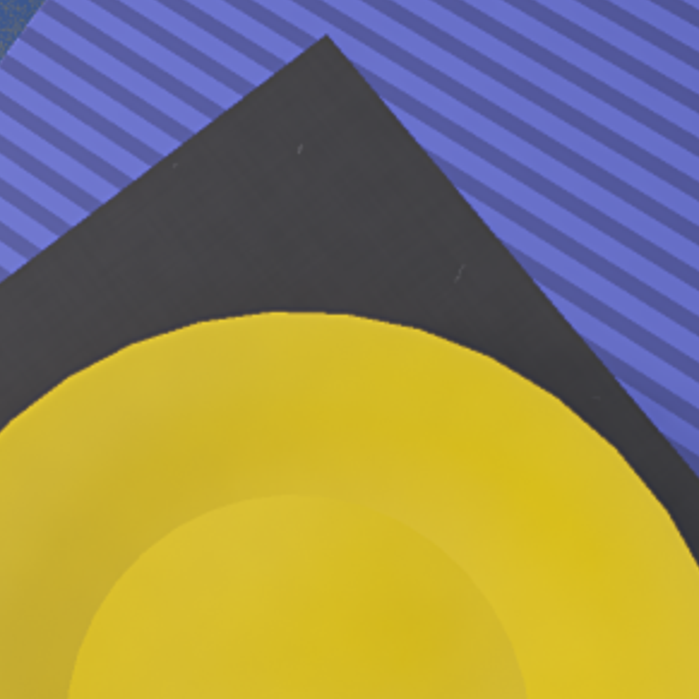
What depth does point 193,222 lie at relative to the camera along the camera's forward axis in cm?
21.6

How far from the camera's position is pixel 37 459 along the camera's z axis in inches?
7.29

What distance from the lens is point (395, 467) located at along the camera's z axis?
0.626 feet

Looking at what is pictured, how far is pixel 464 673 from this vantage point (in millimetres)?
184

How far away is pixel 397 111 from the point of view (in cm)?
22.1

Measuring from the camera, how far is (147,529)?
0.630ft

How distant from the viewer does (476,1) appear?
0.23m

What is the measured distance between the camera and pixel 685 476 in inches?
7.76

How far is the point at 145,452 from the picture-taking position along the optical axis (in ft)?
0.62
